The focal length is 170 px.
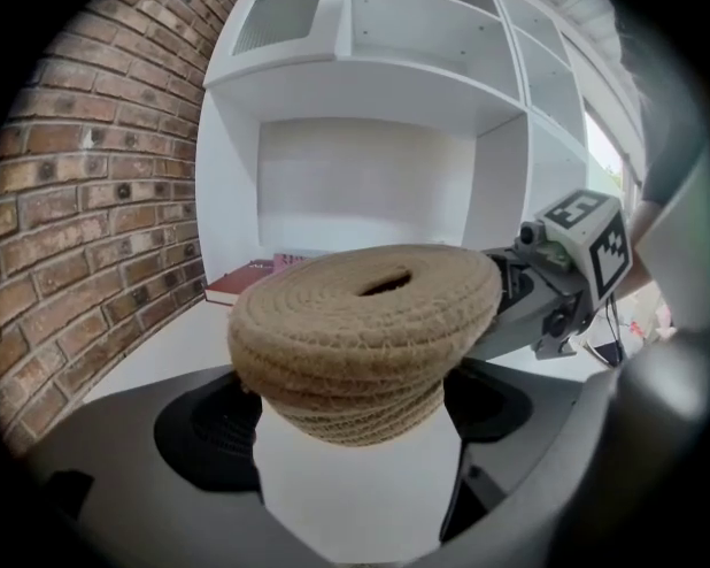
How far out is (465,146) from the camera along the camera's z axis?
458 mm

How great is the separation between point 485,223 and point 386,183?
340mm

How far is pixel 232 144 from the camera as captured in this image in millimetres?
321

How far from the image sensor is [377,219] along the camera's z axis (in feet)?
1.948

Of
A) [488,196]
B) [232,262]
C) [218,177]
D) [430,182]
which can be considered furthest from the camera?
[430,182]

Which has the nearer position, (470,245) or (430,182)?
(470,245)

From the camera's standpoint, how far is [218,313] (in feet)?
1.031

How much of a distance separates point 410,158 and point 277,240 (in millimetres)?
575

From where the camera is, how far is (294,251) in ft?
2.073

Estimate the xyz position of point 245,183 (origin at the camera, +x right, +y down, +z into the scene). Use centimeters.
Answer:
(-32.4, -29.7, 42.0)

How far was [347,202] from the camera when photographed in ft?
1.884

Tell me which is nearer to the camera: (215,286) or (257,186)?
(215,286)

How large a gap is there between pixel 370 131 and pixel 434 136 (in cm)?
22.3

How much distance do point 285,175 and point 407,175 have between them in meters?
0.428

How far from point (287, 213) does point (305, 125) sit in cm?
32.1

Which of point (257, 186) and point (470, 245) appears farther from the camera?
point (257, 186)

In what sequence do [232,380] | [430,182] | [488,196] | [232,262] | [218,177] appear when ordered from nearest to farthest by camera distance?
[232,380], [218,177], [488,196], [232,262], [430,182]

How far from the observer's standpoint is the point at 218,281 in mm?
376

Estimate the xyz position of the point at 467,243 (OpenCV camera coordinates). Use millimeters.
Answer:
(354, -129, 485)

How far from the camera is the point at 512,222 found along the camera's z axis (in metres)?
0.296

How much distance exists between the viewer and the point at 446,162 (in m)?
0.493

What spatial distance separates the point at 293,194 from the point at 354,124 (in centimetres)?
32.3

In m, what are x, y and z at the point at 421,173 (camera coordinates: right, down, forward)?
(0.228, -0.384, 0.518)
